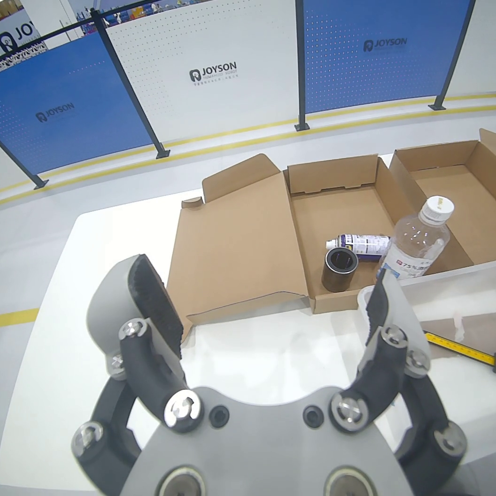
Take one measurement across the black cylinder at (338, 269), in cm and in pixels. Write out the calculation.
Actual span ≈ 4.5 cm
Edges: (323, 267), (353, 272)
Span in the image = √((353 − 323)² + (272 − 267)²) = 30 px
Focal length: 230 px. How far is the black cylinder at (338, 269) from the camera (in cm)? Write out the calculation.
Distance from the camera = focal length × actual span / span in the image = 230 × 4.5 / 30 = 34.5 cm
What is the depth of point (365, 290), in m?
0.30
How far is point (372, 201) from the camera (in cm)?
50.5
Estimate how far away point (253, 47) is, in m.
1.73
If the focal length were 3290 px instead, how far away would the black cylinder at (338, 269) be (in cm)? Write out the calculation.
Distance from the camera = focal length × actual span / span in the image = 3290 × 4.5 / 30 = 493.5 cm
